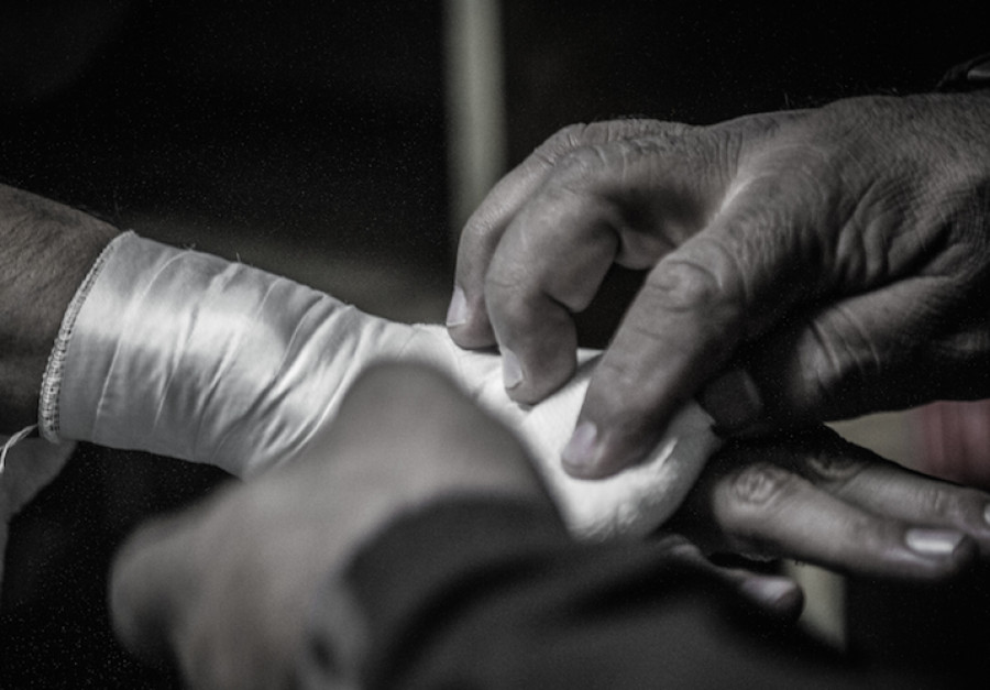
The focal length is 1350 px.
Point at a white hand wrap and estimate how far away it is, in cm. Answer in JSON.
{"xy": [293, 382], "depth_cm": 38.2}
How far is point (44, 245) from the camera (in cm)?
40.3
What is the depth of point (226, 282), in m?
0.392
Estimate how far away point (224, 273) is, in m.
0.394
